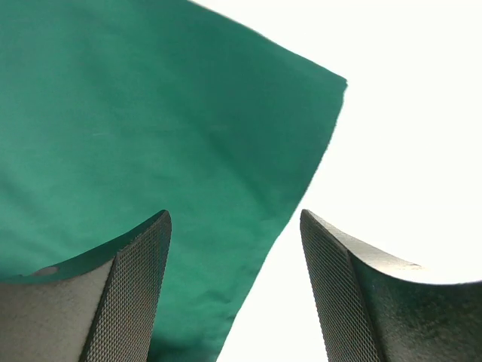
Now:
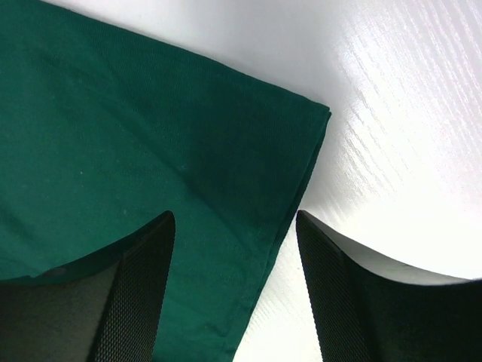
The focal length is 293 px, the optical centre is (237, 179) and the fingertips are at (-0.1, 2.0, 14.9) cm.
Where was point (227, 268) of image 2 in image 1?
[240, 231]
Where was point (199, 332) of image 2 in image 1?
[201, 301]
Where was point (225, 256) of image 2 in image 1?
[240, 219]
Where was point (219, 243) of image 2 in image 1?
[236, 206]
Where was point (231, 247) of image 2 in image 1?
[248, 210]
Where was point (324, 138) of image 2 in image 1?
[341, 108]
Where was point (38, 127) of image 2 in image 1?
[56, 81]
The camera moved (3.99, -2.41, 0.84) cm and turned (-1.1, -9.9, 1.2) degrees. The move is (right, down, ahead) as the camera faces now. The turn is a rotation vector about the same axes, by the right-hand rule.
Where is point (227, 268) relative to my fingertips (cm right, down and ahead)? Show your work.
Same point in image 1: (240, 231)
Lens distortion: small
With the camera's turn undone = (240, 231) rotated by (1.1, 9.9, -1.2) degrees = (292, 225)
Shift in x = 292 - 227 = 65 px
Pixels from centre = 292 - 237 = 55 px
Depth = (focal length · move right - pixels from centre · move ahead) / shift = (293 · 3.99 - 55 · 0.84) / 65 = (1169.07 - 46.2) / 65 = 1122.87 / 65 = 17.3 cm
Right of the camera = (x - centre x) · depth / focal length = (227 - 237) · 17.3 / 293 = -0.6 cm
Down from the camera = (y - centre y) · depth / focal length = (268 - 179) · 17.3 / 293 = 5.3 cm
Offset = (right, down, depth) - fingertips = (-0.6, 5.3, 17.3) - (-0.1, 2.0, 14.9) = (-0.5, 3.3, 2.4) cm
Between the fingers? no
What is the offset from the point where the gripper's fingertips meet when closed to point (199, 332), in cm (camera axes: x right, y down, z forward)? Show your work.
Same point in image 1: (201, 301)
Lens distortion: small
With the camera's turn undone = (201, 301) rotated by (1.1, 9.9, -1.2) degrees = (254, 294)
Shift in x = 254 - 199 = 55 px
Pixels from centre = 254 - 237 = 17 px
Depth = (focal length · move right - pixels from centre · move ahead) / shift = (293 · 3.99 - 17 · 0.84) / 55 = (1169.07 - 14.28) / 55 = 1154.79 / 55 = 21.0 cm
Right of the camera ≈ -2.7 cm
Down from the camera ≈ 11.1 cm
Offset = (right, down, depth) - fingertips = (-2.7, 11.1, 21.0) - (-0.1, 2.0, 14.9) = (-2.6, 9.1, 6.1) cm
Between the fingers? no
